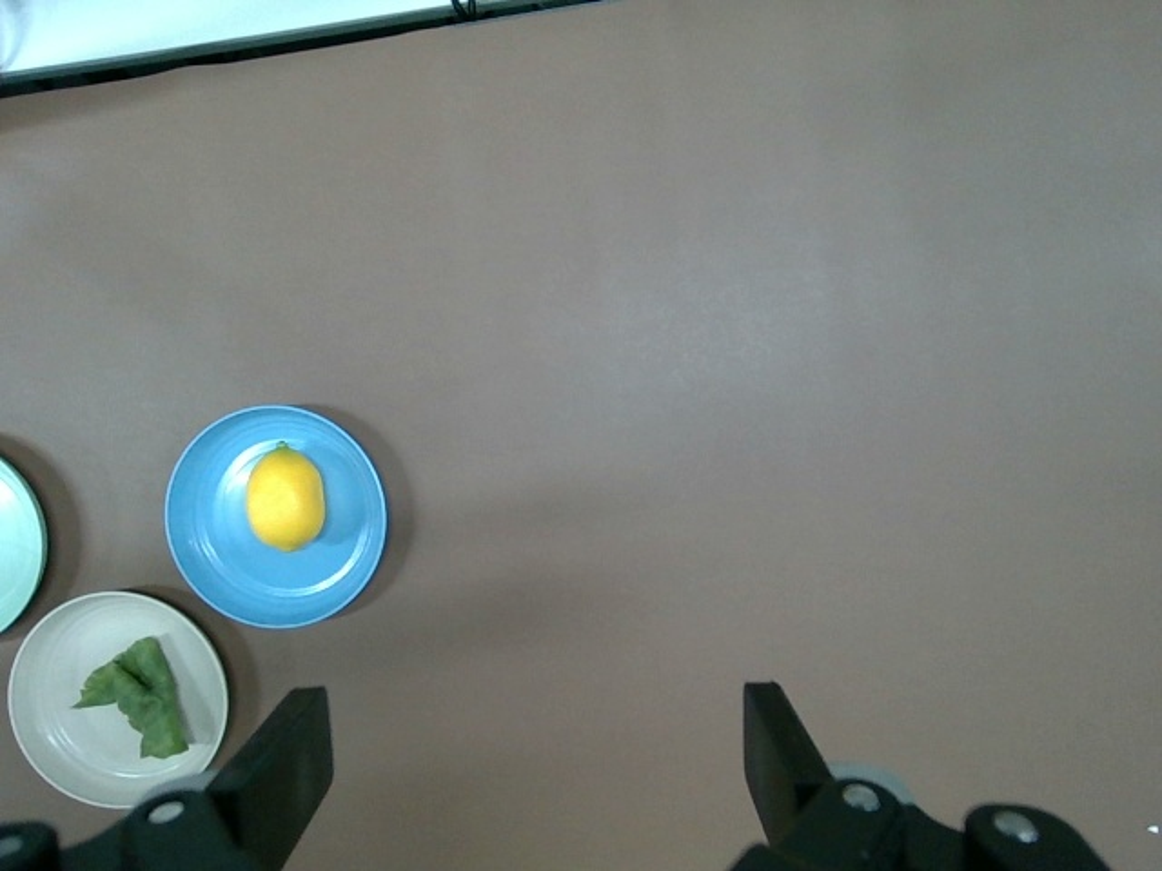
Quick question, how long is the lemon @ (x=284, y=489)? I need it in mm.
91 mm
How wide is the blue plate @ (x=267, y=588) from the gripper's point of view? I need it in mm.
197 mm
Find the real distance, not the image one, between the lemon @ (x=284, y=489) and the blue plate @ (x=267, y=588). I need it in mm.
119 mm
